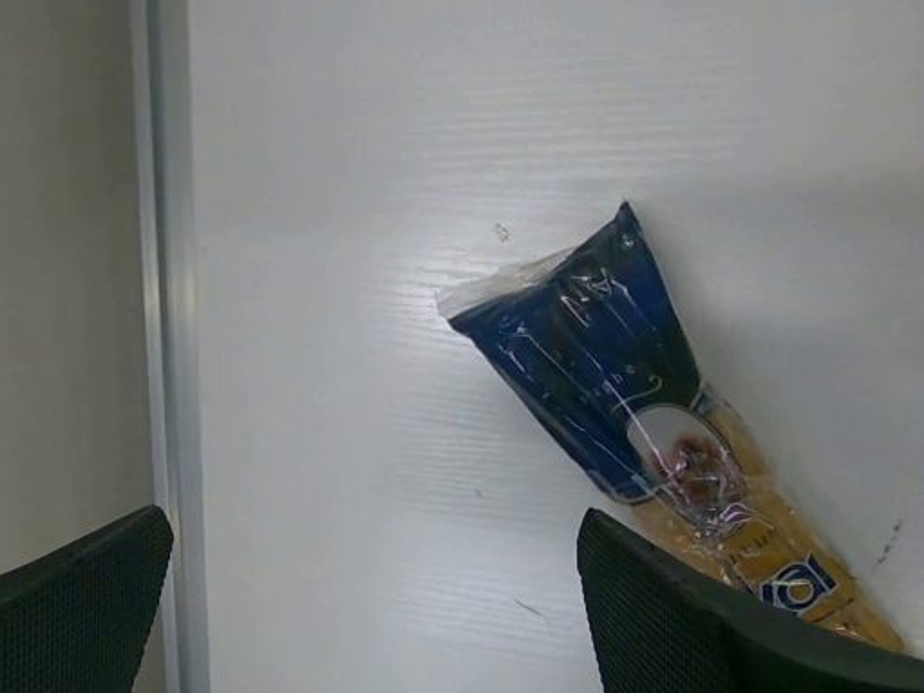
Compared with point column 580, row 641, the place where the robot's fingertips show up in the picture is higher.
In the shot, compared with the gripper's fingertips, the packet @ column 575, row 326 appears higher.
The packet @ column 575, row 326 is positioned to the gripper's right.
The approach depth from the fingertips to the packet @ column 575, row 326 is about 0.12 m.
